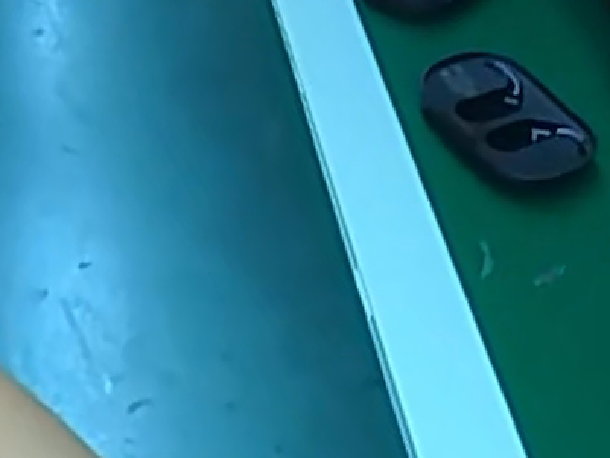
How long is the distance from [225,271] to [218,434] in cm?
7.6

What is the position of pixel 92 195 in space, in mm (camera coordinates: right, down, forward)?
(-90, -14, 492)

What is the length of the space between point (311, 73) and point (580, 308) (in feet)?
0.573

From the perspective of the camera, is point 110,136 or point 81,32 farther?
point 81,32

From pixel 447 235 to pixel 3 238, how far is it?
0.614ft

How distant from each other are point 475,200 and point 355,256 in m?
0.065

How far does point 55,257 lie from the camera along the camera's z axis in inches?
18.25

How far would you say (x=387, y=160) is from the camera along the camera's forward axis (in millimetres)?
528

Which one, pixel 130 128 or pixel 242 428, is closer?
pixel 242 428

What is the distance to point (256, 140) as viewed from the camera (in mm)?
520

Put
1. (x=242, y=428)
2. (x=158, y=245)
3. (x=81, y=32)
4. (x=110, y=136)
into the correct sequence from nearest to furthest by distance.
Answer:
(x=242, y=428) → (x=158, y=245) → (x=110, y=136) → (x=81, y=32)

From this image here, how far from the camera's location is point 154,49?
1.859 feet

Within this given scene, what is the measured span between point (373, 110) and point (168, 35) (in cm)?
11.1

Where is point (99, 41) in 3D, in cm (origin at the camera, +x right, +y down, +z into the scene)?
(-10.0, -9.1, 57.0)

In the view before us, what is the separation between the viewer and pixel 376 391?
0.433 m

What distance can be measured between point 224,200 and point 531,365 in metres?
0.145

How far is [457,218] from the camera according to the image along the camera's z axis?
1.671ft

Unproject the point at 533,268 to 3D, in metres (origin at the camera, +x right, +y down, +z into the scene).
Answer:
(0.096, 0.017, 0.496)

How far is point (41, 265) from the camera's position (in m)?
0.460

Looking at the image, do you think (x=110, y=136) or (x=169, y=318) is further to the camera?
(x=110, y=136)

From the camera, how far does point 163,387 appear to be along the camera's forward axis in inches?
16.86

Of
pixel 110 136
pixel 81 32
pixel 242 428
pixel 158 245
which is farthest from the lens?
pixel 81 32

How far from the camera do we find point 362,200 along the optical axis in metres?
0.512
